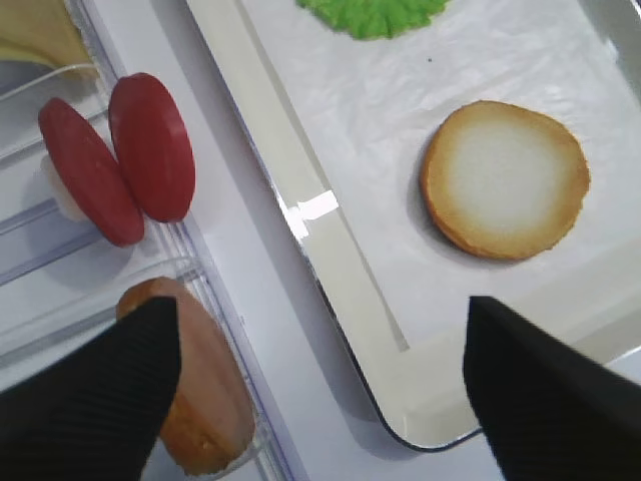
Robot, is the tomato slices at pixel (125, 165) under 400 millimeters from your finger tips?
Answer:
yes
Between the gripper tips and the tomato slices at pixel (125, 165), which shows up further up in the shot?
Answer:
the tomato slices at pixel (125, 165)
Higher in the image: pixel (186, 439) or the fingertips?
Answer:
the fingertips
